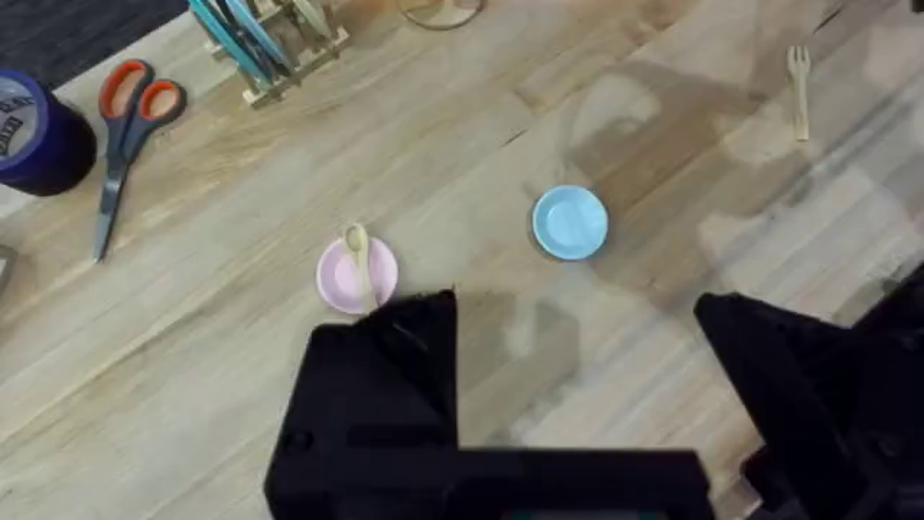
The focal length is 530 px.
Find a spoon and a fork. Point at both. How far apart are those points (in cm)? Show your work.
Spoon: pixel (354, 237), depth ≈ 52.7 cm
Fork: pixel (797, 57), depth ≈ 60.5 cm
Offset across the image ≈ 53.8 cm
Depth offset = 60.5 - 52.7 = 7.8 cm
Distance = √(offset across the image² + depth offset²) = √(53.8² + 7.8²) = 54.4 cm
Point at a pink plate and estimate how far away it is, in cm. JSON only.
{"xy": [338, 280], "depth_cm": 52.5}
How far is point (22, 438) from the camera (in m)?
0.48
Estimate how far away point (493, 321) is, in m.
0.54
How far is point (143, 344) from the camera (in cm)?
50.6
